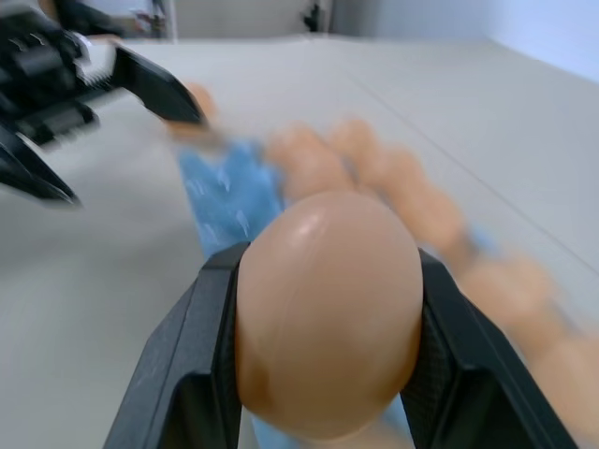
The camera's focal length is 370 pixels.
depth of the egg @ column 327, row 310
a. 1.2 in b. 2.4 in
b
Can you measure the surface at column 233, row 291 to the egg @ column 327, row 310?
0.8 in
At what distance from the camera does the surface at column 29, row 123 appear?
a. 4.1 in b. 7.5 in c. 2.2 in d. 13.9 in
b
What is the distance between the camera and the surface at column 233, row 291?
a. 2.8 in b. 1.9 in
a
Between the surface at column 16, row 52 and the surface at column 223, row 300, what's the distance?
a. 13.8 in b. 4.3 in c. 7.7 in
c
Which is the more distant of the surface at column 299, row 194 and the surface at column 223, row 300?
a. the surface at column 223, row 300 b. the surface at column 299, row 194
b
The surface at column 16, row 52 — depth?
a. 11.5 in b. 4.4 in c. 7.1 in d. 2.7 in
c
